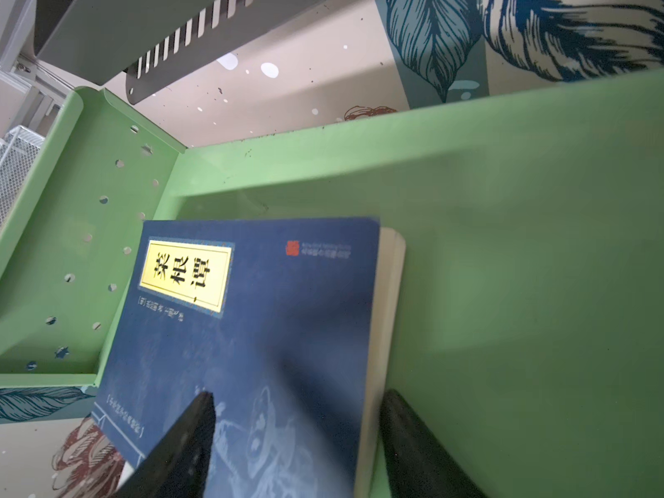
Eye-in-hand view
Prompt: Relative to my gripper, is the book @ (259, 306) on the left or the right? Tell me briefly.
Response: I'm going with left.

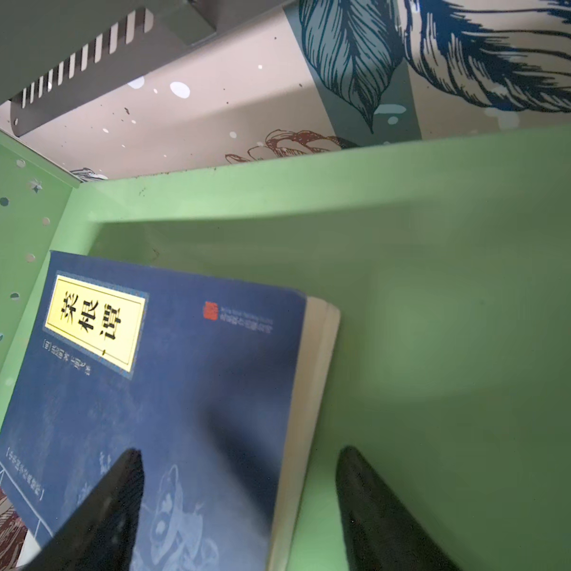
Prompt: Relative to my gripper, is the book @ (177, 365) on the left or the right? Tell me briefly.
Response: I'm going with left.

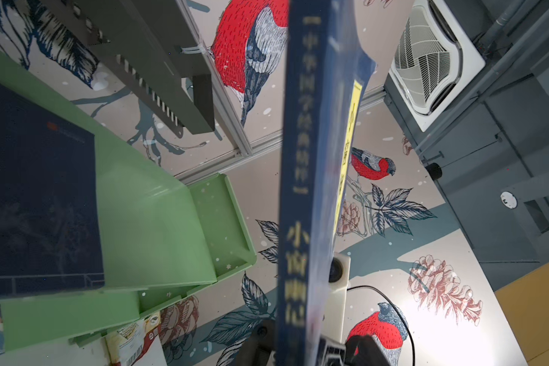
Prompt: Relative to my gripper, is the navy book @ (21, 221) on the left or the right? Tell me briefly.
Response: I'm going with left.

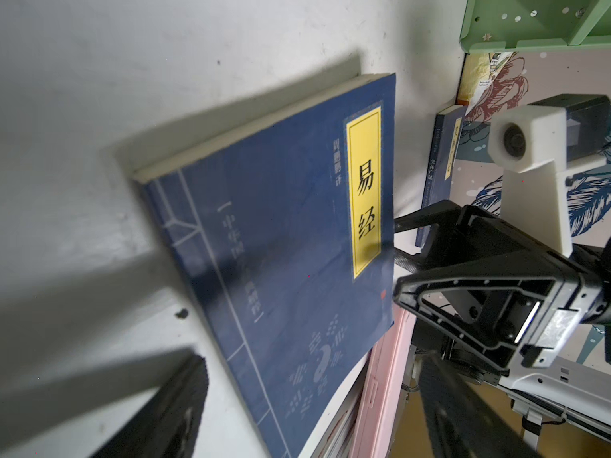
Prompt: Relative to my gripper, is the book @ (271, 204) on the left or the right? Tell me briefly.
Response: I'm going with left.

